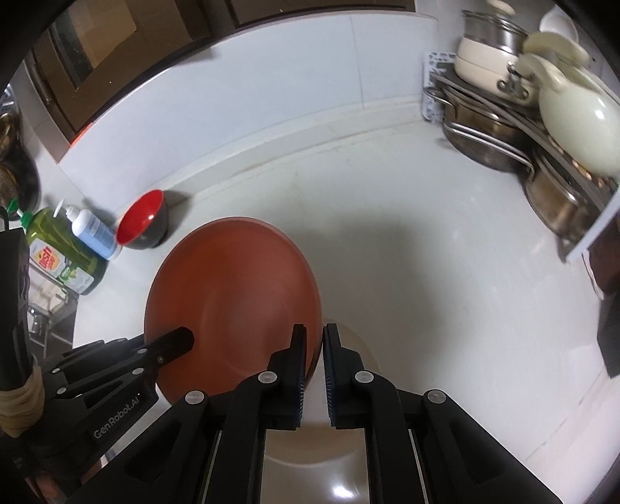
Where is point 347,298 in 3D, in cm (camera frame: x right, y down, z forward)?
(3.5, 3.3, 25.1)

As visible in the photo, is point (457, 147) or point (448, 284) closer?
point (448, 284)

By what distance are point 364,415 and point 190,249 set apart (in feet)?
0.485

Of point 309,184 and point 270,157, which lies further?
point 270,157

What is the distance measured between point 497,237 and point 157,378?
1.255ft

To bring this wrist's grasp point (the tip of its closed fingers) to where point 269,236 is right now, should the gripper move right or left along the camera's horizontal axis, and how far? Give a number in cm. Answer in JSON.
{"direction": "left", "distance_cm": 2.9}

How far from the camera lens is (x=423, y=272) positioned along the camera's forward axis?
0.813ft

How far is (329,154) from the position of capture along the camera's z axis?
379mm

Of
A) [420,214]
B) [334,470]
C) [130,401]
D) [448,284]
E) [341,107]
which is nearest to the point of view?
[130,401]

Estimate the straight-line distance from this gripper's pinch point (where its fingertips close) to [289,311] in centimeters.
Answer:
4.1

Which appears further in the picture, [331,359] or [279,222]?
[279,222]

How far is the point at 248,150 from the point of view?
0.371m

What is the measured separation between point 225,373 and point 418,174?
0.356 metres

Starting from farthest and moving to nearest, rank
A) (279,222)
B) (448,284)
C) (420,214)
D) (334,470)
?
(279,222), (420,214), (448,284), (334,470)

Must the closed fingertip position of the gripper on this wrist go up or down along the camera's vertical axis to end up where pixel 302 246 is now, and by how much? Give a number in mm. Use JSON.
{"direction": "up", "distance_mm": 62}

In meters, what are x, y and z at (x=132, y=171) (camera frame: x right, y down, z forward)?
(-0.334, -0.176, 0.319)

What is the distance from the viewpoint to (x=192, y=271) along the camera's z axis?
0.529 feet

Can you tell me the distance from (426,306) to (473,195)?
0.652 ft

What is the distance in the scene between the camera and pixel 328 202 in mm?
324

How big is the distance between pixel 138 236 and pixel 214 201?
5.71 inches

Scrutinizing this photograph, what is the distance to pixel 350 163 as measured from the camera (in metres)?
0.359

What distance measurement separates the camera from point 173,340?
135mm

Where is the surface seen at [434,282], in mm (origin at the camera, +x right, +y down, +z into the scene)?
(133, 17, 239)

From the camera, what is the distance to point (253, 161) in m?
0.390

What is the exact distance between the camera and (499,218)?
0.259 m

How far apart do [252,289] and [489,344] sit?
23.9 cm

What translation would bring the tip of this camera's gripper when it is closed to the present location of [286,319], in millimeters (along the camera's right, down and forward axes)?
(-21, 1, 37)
